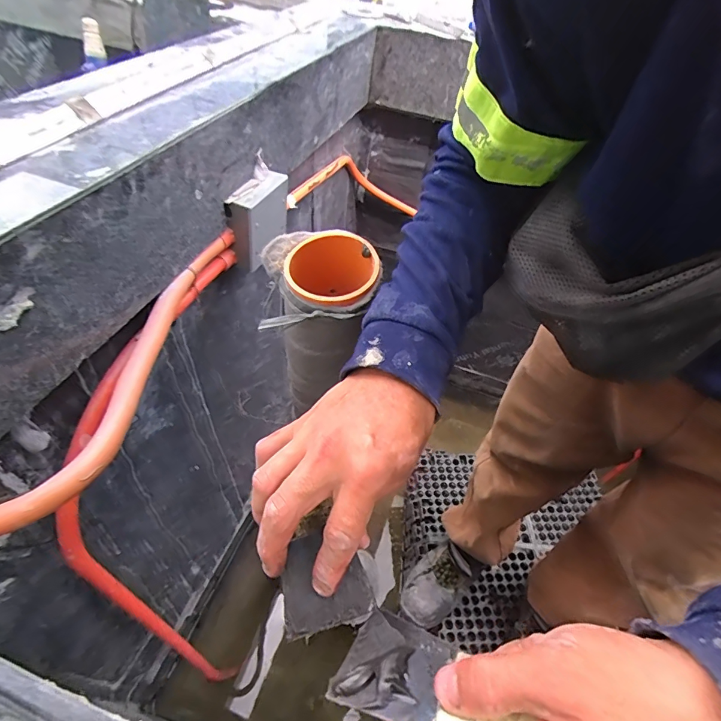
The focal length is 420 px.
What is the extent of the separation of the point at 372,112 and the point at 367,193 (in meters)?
0.226

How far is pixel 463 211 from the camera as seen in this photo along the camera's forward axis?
1.062 ft

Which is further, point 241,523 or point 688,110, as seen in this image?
point 241,523

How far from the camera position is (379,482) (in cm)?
23.4

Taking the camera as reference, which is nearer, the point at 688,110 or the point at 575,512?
the point at 688,110

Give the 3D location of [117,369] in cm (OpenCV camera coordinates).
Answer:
(-27.9, 1.1, 48.6)

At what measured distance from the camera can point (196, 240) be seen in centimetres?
54.3

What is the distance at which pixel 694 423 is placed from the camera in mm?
460

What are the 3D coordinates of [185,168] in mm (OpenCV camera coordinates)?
(-197, -216, 477)

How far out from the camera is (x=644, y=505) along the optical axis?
52.7 centimetres

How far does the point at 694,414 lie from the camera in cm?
46.1

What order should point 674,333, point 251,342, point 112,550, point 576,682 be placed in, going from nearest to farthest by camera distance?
point 576,682 → point 674,333 → point 112,550 → point 251,342

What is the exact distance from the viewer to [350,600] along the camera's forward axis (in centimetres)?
25.7

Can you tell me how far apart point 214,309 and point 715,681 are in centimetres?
69.5

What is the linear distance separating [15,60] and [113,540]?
5.063ft

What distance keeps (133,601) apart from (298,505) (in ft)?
1.838

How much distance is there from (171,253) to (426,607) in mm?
805

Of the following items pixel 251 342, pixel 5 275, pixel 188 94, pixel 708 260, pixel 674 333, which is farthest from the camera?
pixel 251 342

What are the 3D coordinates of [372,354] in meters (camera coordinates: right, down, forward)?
(0.008, -0.004, 0.275)

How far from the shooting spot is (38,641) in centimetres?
53.2

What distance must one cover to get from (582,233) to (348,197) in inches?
38.00

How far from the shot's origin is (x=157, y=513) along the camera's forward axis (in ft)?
2.404

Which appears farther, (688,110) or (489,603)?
(489,603)
